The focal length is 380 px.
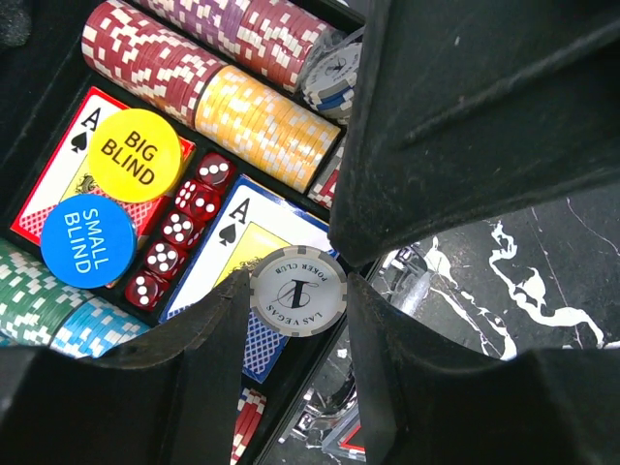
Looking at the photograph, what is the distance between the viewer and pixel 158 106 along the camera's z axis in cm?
20.0

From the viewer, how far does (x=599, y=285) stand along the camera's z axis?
230 mm

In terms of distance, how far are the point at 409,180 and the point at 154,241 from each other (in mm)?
163

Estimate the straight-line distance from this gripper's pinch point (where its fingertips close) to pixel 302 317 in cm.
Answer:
1.5

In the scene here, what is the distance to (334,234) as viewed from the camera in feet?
0.339

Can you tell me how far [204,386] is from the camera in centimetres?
7.2

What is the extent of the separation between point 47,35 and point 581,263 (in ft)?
1.074

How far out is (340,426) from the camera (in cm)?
22.4

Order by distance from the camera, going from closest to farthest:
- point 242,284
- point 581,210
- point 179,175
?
point 242,284, point 179,175, point 581,210

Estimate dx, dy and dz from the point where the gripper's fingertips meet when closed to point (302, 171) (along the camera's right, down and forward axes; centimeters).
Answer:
(0.2, -5.0, 4.0)

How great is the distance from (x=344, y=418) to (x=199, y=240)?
13.4 cm

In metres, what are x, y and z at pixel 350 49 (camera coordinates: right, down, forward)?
(0.024, -0.095, 0.193)

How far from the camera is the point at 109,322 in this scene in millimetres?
194

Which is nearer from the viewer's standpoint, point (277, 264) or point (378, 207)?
point (378, 207)

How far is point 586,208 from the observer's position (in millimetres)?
231

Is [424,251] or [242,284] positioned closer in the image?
[242,284]

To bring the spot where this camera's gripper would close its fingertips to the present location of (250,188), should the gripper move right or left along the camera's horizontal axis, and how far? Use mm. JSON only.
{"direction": "left", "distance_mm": 25}

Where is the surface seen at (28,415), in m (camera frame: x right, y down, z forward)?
(-0.023, 0.015, 0.031)

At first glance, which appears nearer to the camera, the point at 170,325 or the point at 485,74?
the point at 485,74

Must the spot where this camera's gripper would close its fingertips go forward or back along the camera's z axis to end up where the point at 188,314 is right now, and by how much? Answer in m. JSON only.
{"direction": "back", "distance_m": 0.051}

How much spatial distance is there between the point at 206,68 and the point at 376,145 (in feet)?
0.452

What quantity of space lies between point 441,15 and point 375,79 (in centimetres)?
1.6

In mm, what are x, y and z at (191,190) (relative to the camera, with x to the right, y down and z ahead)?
(-59, -24, 202)

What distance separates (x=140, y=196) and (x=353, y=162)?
14.8 centimetres

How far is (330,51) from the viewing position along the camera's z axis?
0.629 ft

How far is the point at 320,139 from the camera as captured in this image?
0.186m

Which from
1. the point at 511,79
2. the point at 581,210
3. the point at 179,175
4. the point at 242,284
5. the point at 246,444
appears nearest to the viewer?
the point at 511,79
